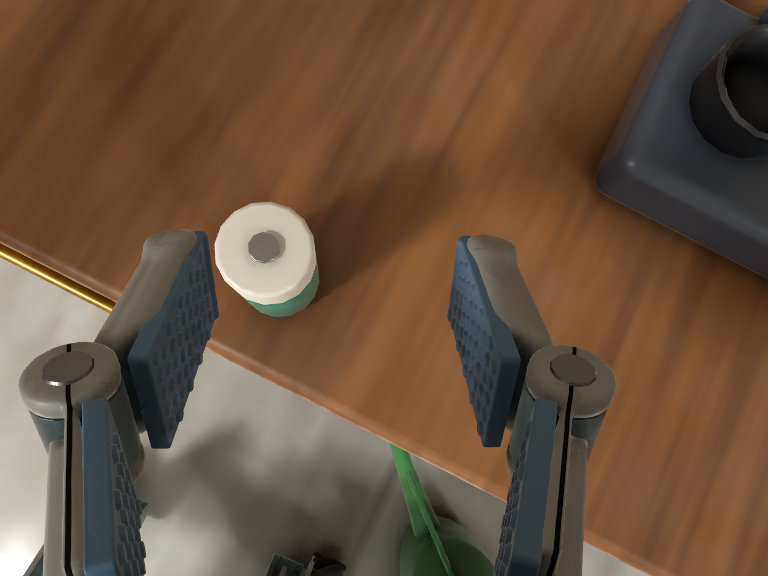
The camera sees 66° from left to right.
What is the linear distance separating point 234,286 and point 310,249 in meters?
0.03

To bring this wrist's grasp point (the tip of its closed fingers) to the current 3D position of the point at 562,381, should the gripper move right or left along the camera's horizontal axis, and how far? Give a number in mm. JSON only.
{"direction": "right", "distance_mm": 41}

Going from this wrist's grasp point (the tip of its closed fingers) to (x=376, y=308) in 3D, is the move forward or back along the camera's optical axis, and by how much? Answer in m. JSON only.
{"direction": "forward", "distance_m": 0.111}

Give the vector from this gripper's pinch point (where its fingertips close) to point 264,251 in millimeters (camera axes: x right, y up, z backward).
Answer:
(-26, 15, -51)

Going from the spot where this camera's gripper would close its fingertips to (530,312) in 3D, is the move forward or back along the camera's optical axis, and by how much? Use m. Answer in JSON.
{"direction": "back", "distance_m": 0.019}

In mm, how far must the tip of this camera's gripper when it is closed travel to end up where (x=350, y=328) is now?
110

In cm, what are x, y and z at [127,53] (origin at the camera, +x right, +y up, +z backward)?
(-11.0, 10.1, -25.5)

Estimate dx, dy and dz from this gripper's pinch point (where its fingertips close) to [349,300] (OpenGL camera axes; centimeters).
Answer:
(-0.3, -0.2, -11.1)

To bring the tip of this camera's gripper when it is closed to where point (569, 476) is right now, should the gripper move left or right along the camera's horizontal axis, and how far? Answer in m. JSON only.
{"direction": "right", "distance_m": 0.040}

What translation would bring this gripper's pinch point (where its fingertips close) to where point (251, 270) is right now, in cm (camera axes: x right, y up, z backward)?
(-3.0, 0.9, -5.1)

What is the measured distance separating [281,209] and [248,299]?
1.30 inches

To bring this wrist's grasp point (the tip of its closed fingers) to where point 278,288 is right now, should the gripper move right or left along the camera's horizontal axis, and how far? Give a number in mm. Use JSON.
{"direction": "left", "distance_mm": 22}

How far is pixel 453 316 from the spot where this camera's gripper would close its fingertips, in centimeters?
3.1

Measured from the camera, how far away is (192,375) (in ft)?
0.42

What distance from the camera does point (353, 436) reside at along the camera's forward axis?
40.81 inches

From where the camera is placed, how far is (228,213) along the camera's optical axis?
0.25 m

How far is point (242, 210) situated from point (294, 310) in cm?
5.6

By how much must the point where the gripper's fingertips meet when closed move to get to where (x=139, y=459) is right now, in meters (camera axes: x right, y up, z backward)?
(-0.033, -0.028, 0.026)

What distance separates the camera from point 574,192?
262mm

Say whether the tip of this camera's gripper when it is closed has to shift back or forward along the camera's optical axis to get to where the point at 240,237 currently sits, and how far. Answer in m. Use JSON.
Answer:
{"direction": "forward", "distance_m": 0.053}
